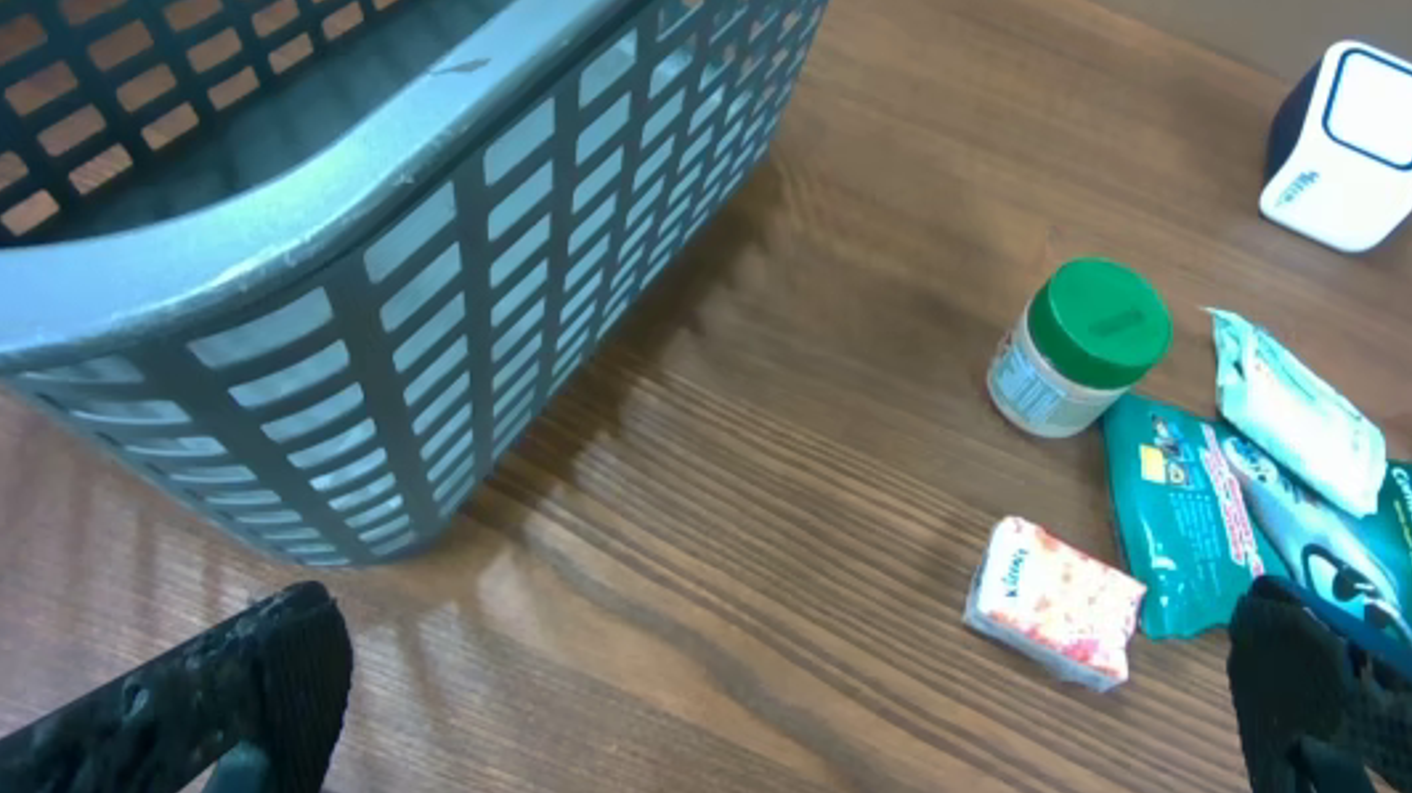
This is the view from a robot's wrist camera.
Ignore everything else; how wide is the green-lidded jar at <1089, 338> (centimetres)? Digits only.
6.4
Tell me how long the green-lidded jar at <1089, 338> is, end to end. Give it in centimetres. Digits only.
9.9
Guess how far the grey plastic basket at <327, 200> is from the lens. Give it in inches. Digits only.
5.5
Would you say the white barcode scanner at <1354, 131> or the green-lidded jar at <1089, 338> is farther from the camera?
white barcode scanner
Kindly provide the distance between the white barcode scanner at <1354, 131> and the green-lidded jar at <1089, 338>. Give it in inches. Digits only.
12.8
